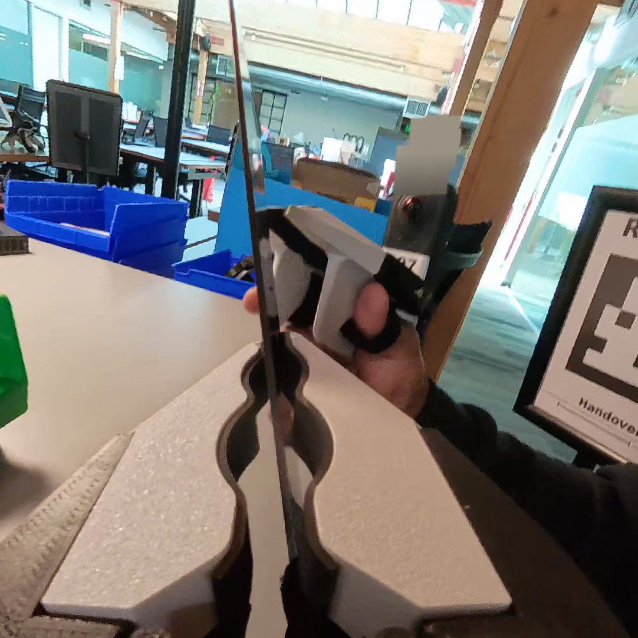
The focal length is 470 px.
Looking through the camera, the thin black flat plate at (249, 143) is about 14.1 cm away.
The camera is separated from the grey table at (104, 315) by 53.4 cm.
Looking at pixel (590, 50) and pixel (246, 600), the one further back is pixel (590, 50).
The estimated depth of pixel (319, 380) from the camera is 10.9 cm.
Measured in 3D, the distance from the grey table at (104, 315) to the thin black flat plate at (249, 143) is 45.9 cm.
